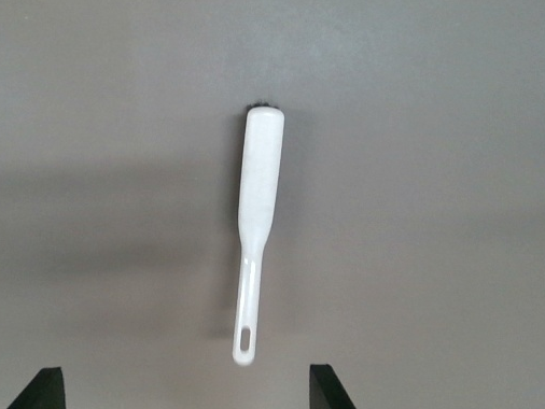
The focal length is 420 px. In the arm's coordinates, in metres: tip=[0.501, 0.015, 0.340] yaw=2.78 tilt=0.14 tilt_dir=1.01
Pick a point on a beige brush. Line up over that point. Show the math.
Beige brush: at (257, 208)
Where the gripper would land: (210, 197)
Gap right in the image ≈ 0.052 m
Gap up in the image ≈ -0.003 m
Image right, in the arm's axes = (cos(yaw), sin(yaw)) = (cos(2.78), sin(2.78)) = (-0.935, 0.354)
Image up, in the arm's axes = (-sin(yaw), cos(yaw)) = (-0.354, -0.935)
Move = gap right × image right + gap up × image up = 0.052 × (-0.935, 0.354) + (-0.003) × (-0.354, -0.935) = (-0.048, 0.021) m
New position = tip + move = (0.501, 0.015) + (-0.048, 0.021) = (0.453, 0.036) m
Length of the move = √((-0.048)² + 0.021²) = 0.052 m
Lined up to begin with (within 0.02 m)? 0.052 ≥ 0.02, so no
